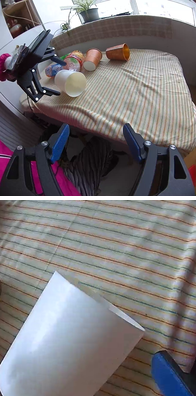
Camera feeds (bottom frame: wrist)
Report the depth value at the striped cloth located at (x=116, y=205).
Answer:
That's 17.8 cm.
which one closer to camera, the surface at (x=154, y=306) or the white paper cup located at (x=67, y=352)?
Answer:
The white paper cup located at (x=67, y=352) is in front.
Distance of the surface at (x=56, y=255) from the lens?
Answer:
18.6 cm.
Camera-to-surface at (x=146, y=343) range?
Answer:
Maybe 15.6 cm.
